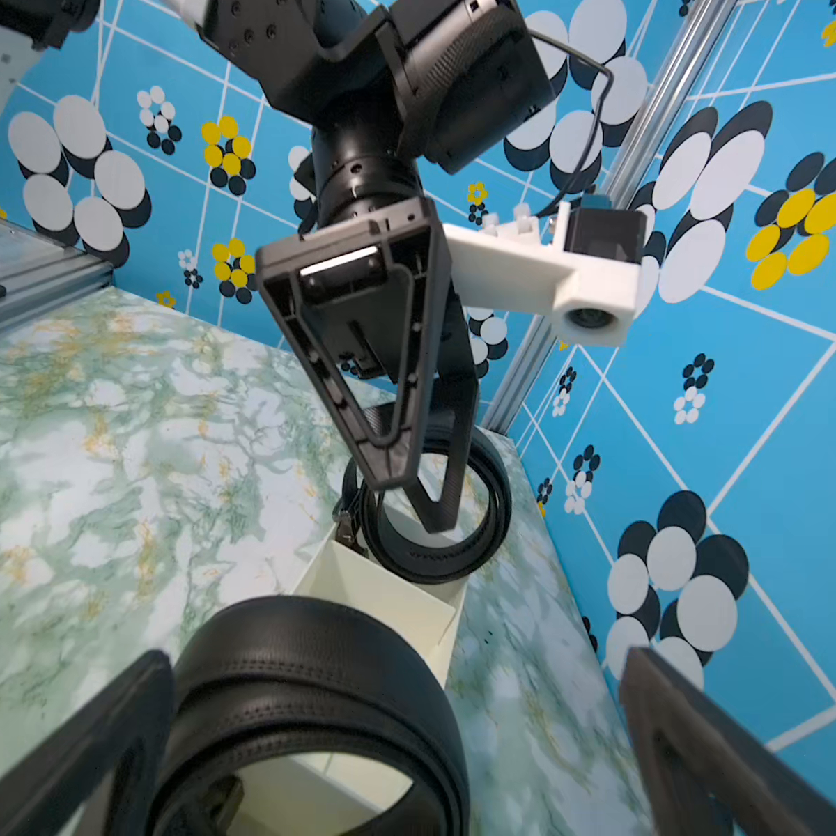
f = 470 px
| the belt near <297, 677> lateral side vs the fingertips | left |
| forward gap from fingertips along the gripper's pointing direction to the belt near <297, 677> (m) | 0.046 |
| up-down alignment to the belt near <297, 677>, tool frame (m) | down by 0.066 |
